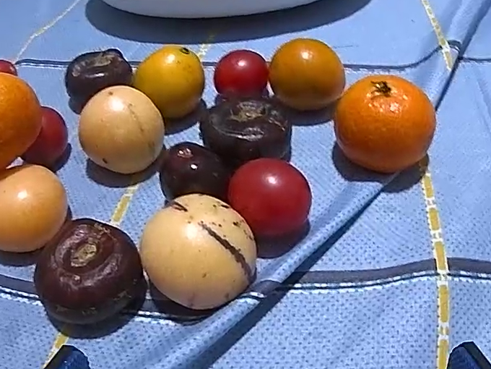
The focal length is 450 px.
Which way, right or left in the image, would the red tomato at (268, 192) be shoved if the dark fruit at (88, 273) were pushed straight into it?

Right.

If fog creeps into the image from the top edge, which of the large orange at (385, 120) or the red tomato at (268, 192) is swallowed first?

The large orange.

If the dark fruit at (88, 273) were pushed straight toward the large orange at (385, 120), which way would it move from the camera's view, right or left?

Right.

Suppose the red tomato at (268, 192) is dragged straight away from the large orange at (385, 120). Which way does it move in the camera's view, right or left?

Left.

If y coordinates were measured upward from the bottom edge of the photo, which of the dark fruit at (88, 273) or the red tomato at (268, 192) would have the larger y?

The red tomato.

